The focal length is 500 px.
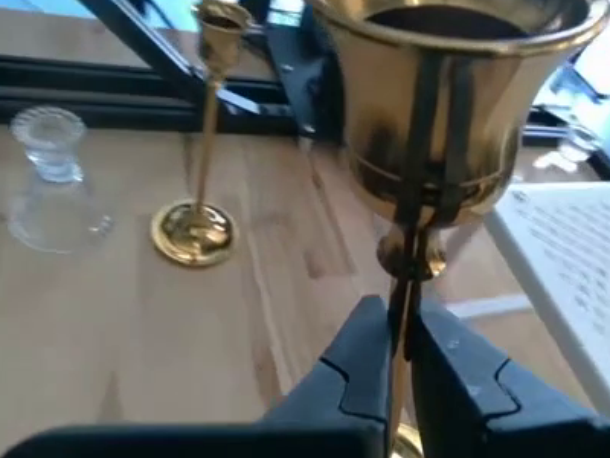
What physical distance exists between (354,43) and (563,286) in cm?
23.9

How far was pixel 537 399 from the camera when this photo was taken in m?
0.059

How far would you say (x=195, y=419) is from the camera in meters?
0.325

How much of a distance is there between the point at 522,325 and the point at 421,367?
40.6cm

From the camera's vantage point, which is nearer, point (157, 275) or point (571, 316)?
point (571, 316)

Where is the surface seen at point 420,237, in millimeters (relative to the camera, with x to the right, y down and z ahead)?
(21, 2, 89)

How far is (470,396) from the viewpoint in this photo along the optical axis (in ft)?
0.199

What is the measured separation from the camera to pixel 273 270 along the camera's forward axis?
41.5 cm

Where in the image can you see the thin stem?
[398,286]

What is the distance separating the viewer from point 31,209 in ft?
1.301

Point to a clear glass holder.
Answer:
(54, 185)

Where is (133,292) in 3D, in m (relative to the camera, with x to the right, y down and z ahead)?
(-0.124, 0.046, 0.374)

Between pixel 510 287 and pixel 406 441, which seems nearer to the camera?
pixel 406 441

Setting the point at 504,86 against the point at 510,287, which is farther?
the point at 510,287

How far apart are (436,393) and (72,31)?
603mm

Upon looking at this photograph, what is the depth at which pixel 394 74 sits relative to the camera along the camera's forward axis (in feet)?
0.228

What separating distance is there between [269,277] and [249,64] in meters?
0.295

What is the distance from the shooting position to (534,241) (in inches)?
10.85

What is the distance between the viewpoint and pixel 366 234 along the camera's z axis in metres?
0.468

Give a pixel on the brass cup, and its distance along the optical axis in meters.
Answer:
[455, 80], 0.067 meters
